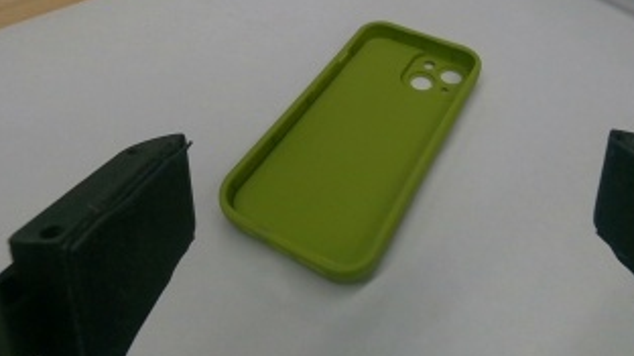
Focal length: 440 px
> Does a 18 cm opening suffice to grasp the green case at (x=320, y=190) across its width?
yes
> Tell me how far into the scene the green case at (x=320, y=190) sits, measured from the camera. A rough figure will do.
Maybe 20 cm.
